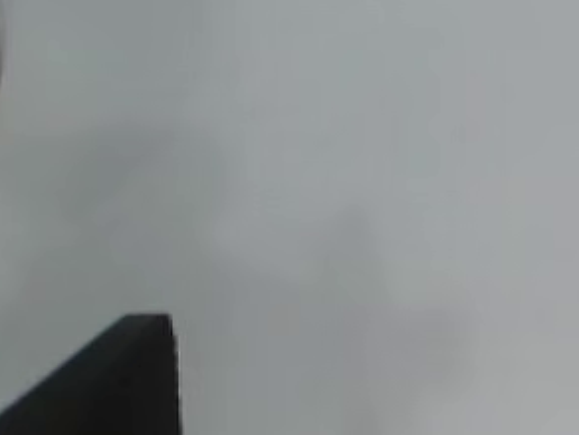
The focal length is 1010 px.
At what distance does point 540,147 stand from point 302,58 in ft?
0.382

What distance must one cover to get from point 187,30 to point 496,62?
0.473 ft

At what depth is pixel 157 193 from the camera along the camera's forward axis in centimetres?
41.8

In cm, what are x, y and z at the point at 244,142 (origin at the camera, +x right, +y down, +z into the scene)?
(-1.8, -3.1, 42.5)

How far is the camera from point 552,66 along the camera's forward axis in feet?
1.355

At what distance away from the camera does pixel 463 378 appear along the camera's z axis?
34.5 cm

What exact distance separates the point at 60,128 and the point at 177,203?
7.2cm

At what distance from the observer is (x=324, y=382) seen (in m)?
0.355

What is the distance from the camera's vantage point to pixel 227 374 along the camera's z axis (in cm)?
36.5

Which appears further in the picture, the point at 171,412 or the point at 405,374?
the point at 405,374

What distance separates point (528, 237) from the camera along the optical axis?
370 millimetres

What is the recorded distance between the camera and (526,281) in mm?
360

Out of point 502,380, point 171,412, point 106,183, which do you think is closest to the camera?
point 171,412

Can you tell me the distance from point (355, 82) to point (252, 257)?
0.092 meters

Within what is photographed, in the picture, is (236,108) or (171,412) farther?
(236,108)

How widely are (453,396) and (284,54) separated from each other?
180mm

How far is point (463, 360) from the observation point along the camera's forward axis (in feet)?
1.144

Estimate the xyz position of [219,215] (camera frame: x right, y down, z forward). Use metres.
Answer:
(-0.027, -0.001, 0.406)

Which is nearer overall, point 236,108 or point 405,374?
point 405,374

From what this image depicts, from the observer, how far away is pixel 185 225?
406 mm

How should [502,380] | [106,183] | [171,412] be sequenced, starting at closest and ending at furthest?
[171,412] → [502,380] → [106,183]

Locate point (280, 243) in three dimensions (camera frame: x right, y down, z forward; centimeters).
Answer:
(-0.3, 1.0, 39.2)

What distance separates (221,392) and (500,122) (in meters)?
0.150
